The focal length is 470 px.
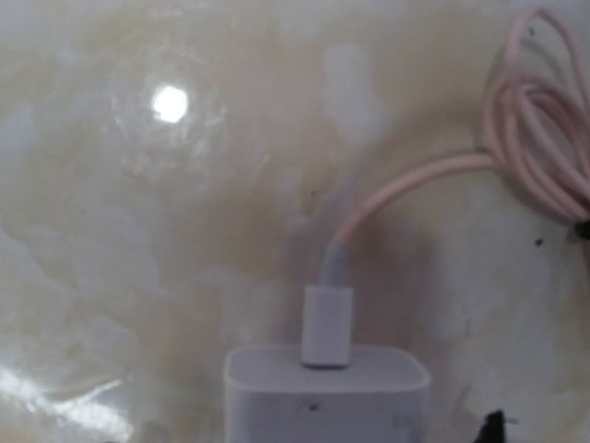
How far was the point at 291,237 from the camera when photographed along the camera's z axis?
109 mm

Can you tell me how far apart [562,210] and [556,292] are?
0.072 ft

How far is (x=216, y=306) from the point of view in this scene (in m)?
0.109

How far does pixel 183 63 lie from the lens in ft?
0.348

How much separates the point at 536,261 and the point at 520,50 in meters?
0.055

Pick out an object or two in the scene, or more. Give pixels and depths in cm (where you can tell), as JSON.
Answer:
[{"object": "white connector", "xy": [327, 324], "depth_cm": 10.0}, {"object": "pale pink cable", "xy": [406, 184]}, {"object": "white square charger plug", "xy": [327, 392], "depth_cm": 8.5}]

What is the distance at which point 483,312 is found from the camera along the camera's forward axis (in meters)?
0.113

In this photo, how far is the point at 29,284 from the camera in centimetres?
10.6

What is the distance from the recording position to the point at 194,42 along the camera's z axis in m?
0.106

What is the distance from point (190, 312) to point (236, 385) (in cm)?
2.7

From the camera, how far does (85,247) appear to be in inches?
4.18

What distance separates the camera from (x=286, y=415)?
8.3 cm

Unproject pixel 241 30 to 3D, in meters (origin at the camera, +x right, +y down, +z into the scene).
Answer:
(-0.011, -0.045, 0.107)

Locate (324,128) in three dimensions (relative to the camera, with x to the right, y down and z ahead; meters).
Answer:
(0.008, -0.022, 0.109)
